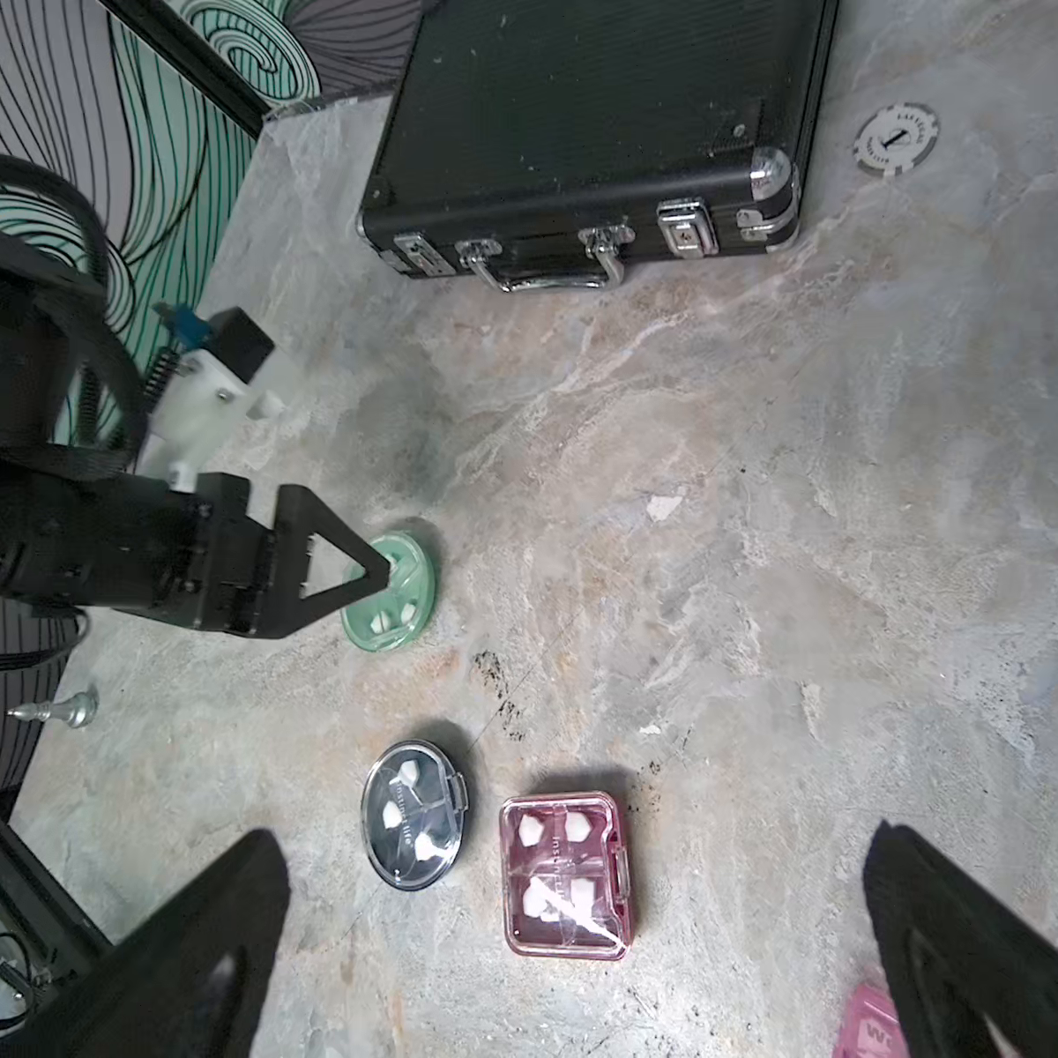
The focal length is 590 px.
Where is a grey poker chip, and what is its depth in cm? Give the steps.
Position in the image: (893, 138)
Endpoints: (872, 115), (920, 163)
Apparent size = √((920 − 872)² + (163 − 115)²) = 68 px
Real size ≈ 4.0 cm
Distance = focal length × real size / apparent size = 590 × 4.0 / 68 = 34.7 cm
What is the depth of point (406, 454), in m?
0.431
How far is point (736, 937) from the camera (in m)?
0.269
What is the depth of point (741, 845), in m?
0.277
